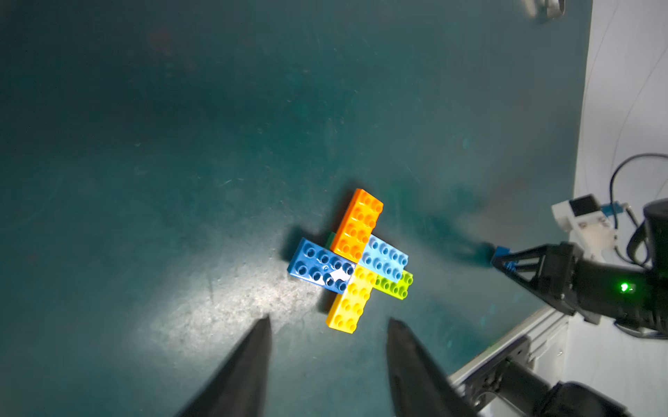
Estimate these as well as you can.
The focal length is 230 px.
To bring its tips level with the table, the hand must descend 12.9 centimeters.
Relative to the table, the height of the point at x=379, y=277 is 1.6 centimeters.
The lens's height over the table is 20.6 centimeters.
